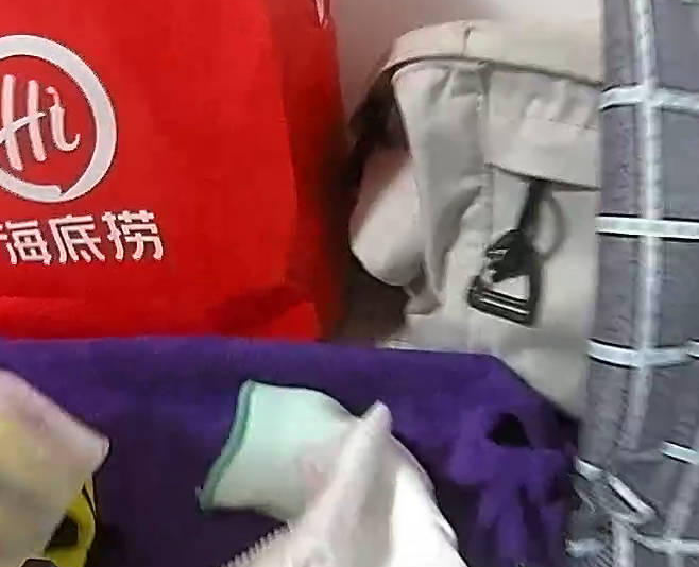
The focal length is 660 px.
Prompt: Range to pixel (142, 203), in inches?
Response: 11 in

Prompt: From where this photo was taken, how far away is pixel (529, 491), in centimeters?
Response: 23 cm

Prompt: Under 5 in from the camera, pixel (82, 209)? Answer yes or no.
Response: no

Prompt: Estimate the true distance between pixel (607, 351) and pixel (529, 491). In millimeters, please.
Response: 62 mm

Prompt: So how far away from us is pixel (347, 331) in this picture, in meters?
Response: 0.36 m

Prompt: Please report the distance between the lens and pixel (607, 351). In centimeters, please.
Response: 21 cm

